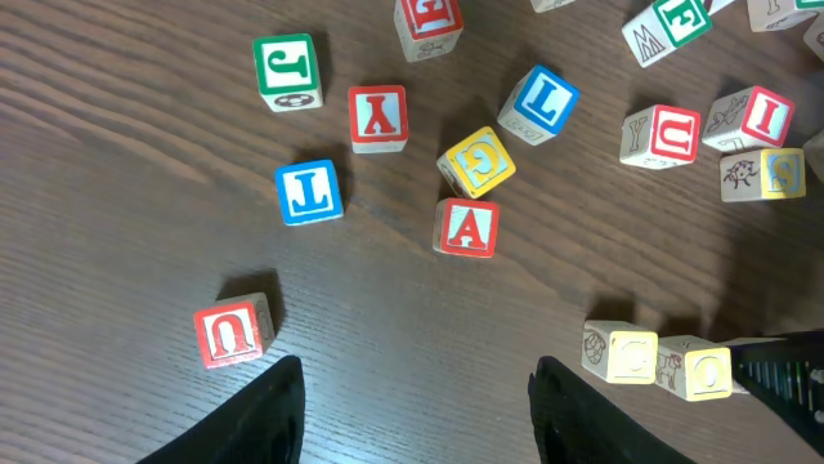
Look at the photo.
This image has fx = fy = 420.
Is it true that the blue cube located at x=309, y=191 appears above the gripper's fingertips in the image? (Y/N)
Y
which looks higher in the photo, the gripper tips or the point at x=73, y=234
the point at x=73, y=234
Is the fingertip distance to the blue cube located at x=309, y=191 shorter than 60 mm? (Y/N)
N
